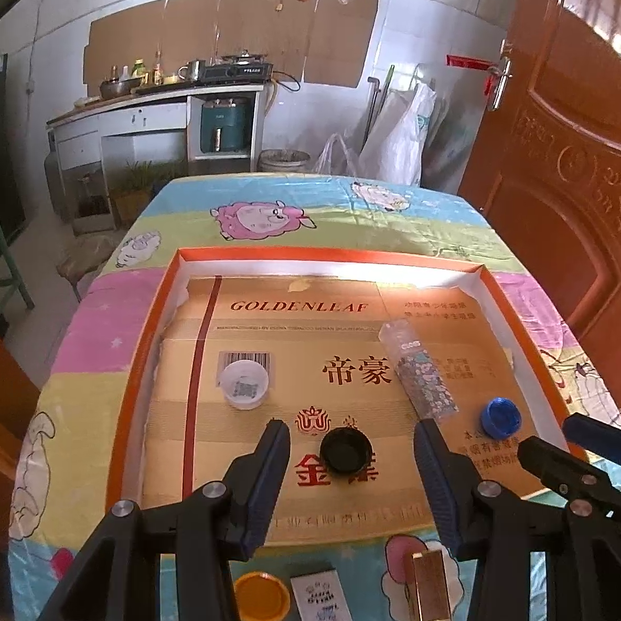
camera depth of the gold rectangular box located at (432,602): 0.123 metres
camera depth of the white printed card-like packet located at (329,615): 0.118 metres
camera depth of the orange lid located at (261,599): 0.118 metres
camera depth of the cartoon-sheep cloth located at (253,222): 0.354 metres
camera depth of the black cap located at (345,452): 0.178 metres
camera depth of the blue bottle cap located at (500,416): 0.212 metres
